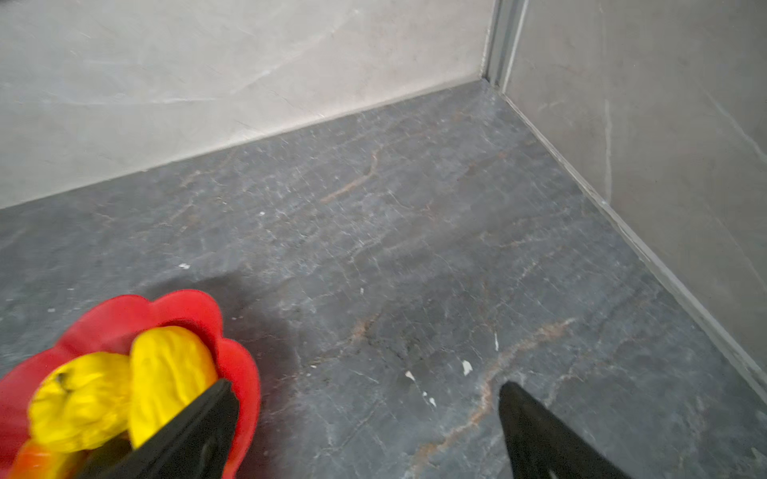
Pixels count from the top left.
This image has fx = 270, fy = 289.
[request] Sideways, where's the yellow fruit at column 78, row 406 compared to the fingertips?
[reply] Left by 20.8 centimeters.
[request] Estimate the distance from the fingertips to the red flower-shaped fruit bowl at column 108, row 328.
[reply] 28.9 centimeters.
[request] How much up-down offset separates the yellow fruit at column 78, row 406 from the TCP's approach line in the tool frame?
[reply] Down by 10.0 centimeters.
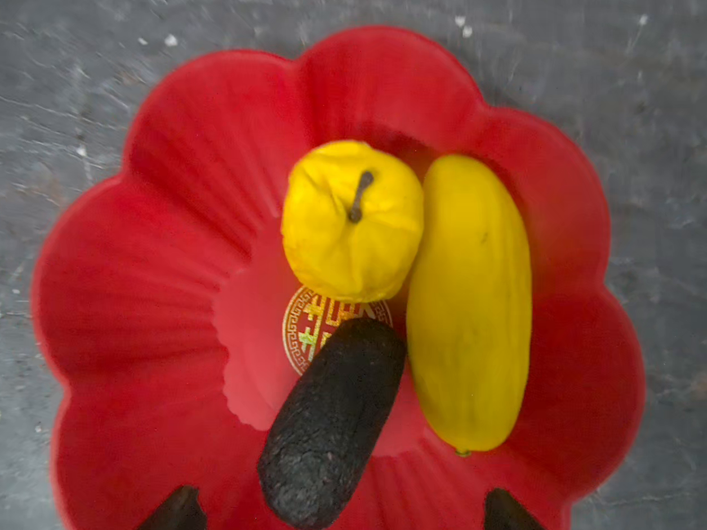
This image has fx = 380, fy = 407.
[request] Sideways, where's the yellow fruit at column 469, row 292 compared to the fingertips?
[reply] Right by 5.0 centimeters.
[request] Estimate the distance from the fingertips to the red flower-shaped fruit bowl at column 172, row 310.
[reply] 13.2 centimeters.
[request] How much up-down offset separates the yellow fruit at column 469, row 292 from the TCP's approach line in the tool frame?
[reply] Up by 1.6 centimeters.
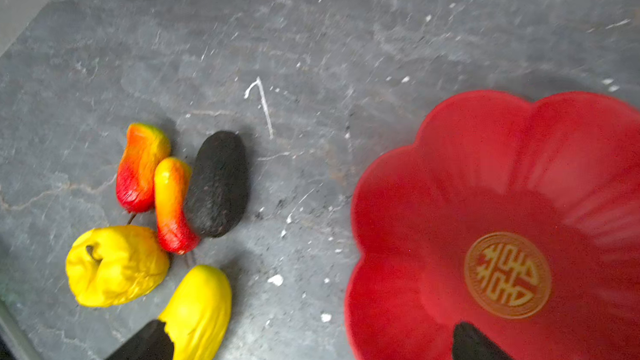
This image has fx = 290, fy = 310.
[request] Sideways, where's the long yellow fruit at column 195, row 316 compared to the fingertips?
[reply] Left by 9.1 centimeters.
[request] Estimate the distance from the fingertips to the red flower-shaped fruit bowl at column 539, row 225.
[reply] 22.2 centimeters.
